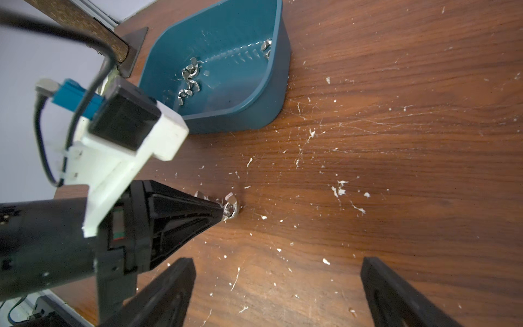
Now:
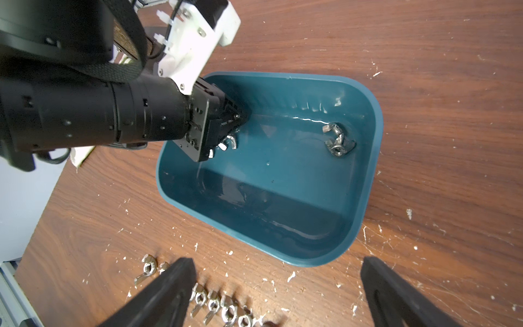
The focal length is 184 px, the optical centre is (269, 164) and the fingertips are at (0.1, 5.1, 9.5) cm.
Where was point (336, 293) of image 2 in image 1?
[283, 157]
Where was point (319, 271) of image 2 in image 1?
[269, 148]
